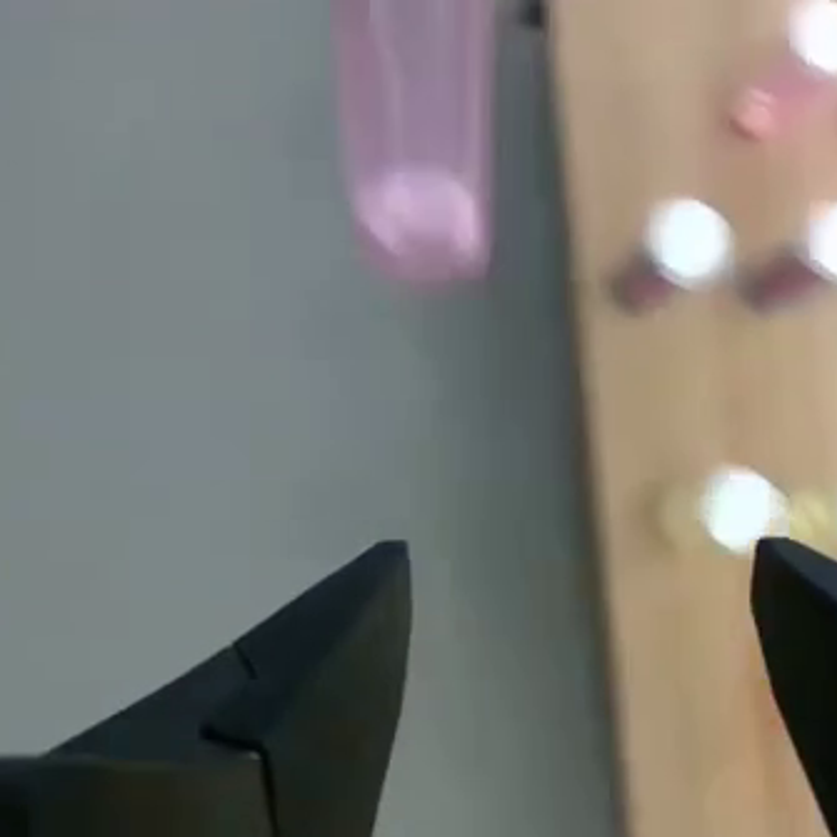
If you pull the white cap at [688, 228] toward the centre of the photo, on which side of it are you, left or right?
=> Left
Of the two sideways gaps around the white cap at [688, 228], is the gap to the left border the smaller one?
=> No
